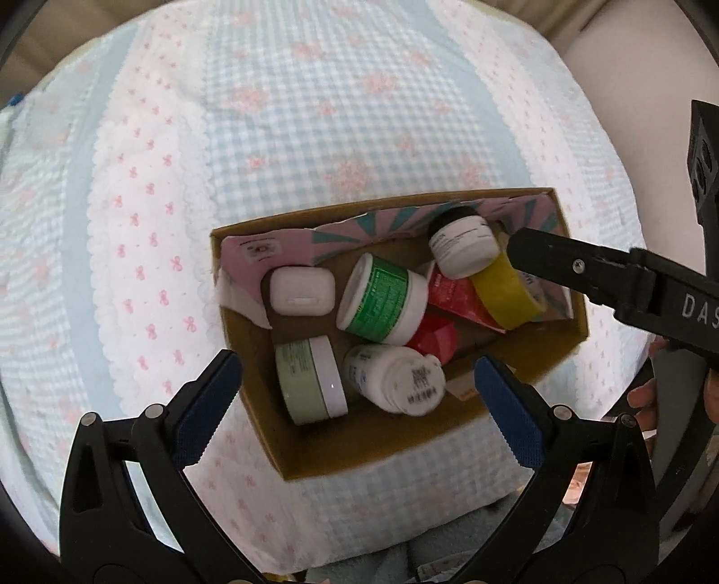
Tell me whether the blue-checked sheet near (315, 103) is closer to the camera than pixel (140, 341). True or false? false
